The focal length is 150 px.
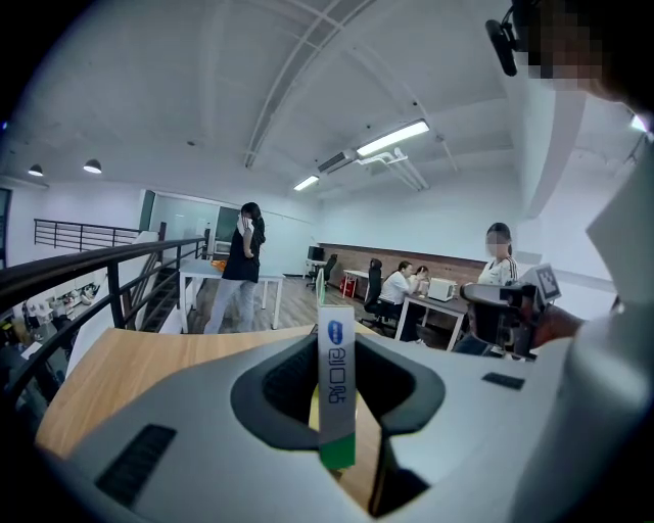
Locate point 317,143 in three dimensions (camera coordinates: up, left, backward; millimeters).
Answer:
(2472, 233, -2769)

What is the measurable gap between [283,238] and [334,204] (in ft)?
6.600

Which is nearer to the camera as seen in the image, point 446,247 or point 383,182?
point 446,247

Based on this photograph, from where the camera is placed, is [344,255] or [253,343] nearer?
[253,343]

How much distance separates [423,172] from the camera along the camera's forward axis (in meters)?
2.663

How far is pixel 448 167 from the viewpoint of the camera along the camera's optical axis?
2.226 metres

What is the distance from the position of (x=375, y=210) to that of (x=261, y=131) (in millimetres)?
3147

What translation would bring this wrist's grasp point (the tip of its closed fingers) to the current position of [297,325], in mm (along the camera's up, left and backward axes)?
(-877, 449, -2003)

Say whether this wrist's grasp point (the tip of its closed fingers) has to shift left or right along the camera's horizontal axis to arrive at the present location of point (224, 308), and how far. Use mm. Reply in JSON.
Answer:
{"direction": "left", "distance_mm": 1010}

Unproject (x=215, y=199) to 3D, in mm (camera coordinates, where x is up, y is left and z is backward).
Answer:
(1753, 3219, -3639)

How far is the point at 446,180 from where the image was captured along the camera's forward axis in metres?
2.342

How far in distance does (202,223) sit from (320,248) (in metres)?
3.871

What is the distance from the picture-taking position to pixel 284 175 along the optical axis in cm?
434.5

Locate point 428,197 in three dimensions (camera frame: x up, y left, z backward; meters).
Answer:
(1.270, -1.997, -2.634)

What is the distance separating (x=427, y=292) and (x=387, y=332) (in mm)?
856

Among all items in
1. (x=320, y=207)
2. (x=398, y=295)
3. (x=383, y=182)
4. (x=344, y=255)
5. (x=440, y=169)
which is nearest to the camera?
(x=398, y=295)

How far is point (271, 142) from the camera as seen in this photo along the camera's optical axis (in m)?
2.847

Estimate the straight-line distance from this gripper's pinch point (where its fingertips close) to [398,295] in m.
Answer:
2.126

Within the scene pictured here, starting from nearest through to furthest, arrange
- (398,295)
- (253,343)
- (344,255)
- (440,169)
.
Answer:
(253,343) < (398,295) < (440,169) < (344,255)

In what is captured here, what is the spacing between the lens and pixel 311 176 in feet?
10.877

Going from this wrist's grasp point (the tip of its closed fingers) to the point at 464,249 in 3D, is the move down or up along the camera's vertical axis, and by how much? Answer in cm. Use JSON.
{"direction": "up", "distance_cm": 25.0}

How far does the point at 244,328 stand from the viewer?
4.845 ft

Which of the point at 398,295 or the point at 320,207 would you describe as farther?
the point at 320,207

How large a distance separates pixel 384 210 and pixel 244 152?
3.902 meters

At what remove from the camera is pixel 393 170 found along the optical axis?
2279mm

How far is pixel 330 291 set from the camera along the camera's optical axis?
13.500ft

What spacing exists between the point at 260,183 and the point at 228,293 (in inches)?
165.78
